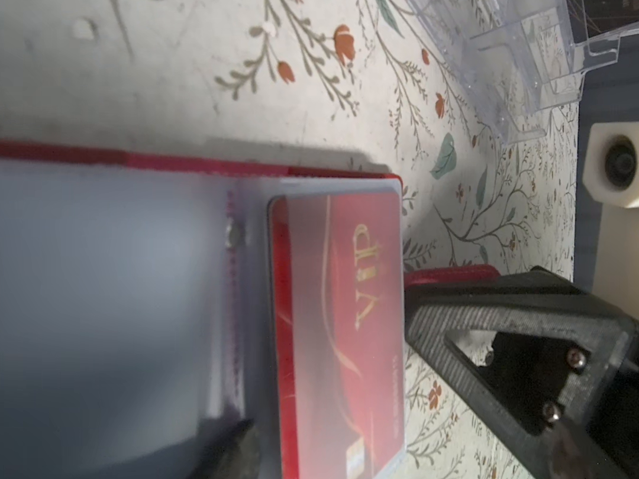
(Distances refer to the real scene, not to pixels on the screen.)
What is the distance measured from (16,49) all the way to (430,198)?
0.152m

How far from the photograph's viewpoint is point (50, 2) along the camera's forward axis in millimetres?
75

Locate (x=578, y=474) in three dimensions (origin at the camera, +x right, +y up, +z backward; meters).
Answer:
(0.052, -0.044, -0.073)

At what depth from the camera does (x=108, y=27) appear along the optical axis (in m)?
0.081

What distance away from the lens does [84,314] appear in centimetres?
7.7

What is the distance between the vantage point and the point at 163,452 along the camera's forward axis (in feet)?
0.288

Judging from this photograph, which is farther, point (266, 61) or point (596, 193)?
point (596, 193)

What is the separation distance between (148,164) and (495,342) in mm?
142

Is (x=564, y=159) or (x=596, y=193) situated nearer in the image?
(x=596, y=193)

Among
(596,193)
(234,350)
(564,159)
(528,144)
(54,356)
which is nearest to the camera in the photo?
(54,356)

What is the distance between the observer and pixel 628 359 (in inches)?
5.09

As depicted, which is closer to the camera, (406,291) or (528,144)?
(406,291)

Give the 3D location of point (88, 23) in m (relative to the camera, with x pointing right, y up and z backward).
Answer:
(-0.040, 0.036, -0.079)

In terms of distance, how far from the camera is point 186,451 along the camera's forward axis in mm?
92

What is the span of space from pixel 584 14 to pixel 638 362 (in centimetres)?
18.9

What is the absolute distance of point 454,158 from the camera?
0.205 meters

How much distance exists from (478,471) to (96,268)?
10.71 inches

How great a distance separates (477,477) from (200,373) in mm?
243

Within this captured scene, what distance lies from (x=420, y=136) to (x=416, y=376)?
10.4 centimetres

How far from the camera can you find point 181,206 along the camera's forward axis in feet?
0.293

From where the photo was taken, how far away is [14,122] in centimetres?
7.3

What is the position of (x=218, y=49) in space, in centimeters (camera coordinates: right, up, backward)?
(-2.3, 4.2, -9.8)

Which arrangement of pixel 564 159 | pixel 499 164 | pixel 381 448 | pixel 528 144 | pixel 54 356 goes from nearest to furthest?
pixel 54 356 → pixel 381 448 → pixel 499 164 → pixel 528 144 → pixel 564 159
